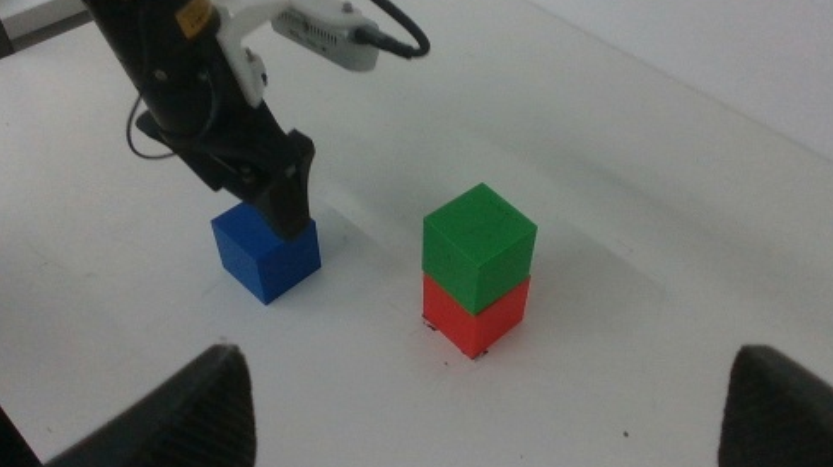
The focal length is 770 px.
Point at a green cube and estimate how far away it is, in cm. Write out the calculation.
Position in the image: (478, 232)
Edges: (441, 285), (512, 207)
Span in the image = sqrt((512 - 441)^2 + (285 - 207)^2) = 105 px
Real span ≈ 6.6 cm
Distance = focal length * real span / span in the image = 770 * 6.6 / 105 = 48.4 cm
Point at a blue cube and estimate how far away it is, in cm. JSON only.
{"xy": [270, 261], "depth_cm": 51.4}
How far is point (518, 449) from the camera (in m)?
0.476
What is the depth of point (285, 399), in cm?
49.1
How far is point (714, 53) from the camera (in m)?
0.690
